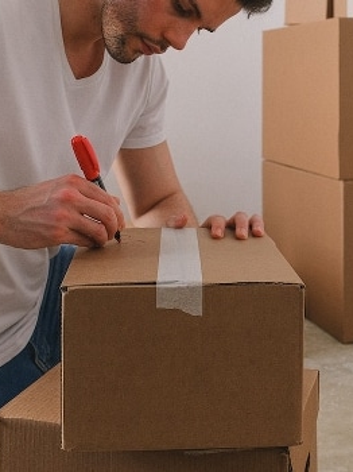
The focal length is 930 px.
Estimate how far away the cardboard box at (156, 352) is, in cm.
85.4
